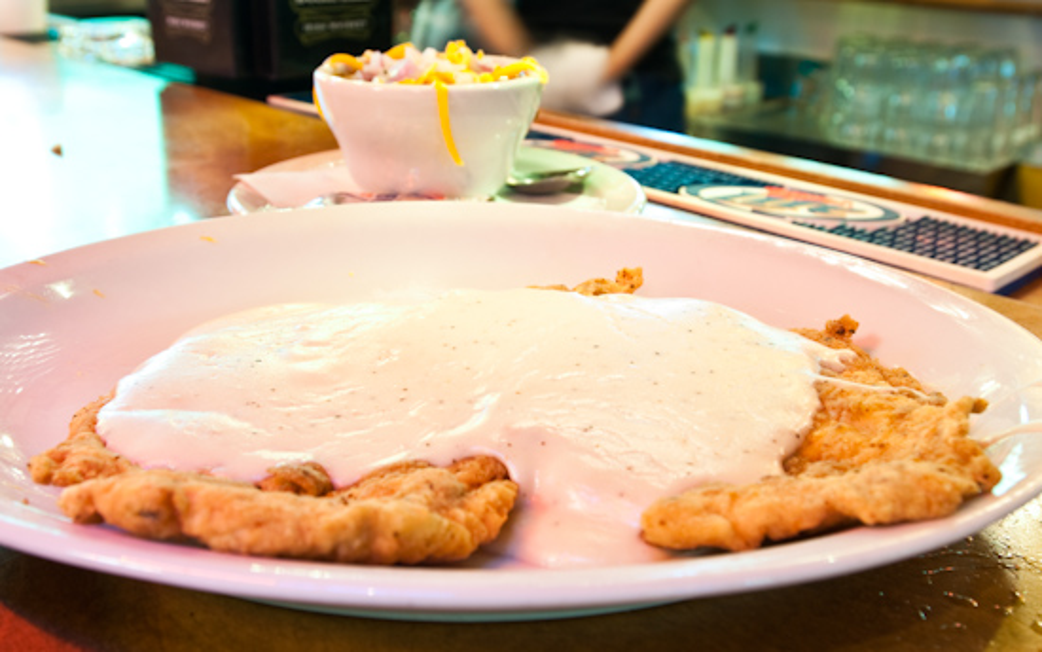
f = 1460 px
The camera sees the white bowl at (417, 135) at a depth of 57 centimeters.
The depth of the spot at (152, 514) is 34 centimeters.
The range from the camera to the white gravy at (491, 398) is 38 centimeters.
